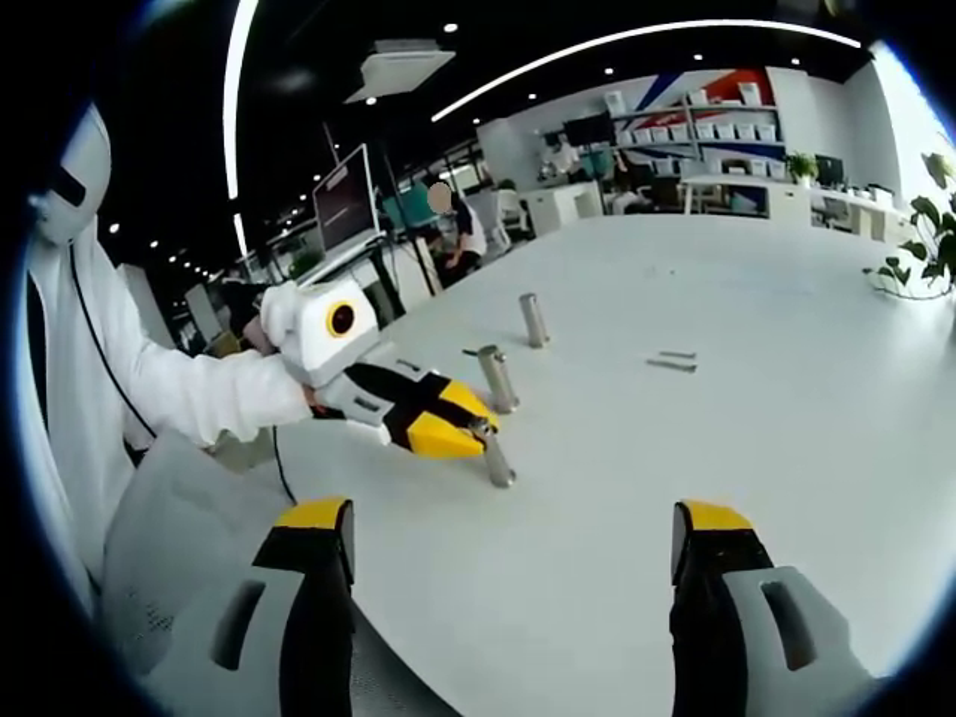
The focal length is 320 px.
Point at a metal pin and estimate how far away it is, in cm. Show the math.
Position in the image: (539, 336)
Endpoints: (528, 293), (541, 347)
Apparent size = √((541 − 528)² + (347 − 293)²) = 56 px
Real size ≈ 6.6 cm
Depth = focal length × real size / apparent size = 320 × 6.6 / 56 = 37.7 cm
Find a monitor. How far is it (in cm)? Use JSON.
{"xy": [344, 197], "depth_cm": 69.1}
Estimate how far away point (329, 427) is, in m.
0.362
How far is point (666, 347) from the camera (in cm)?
30.2
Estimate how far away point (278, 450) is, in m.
0.352
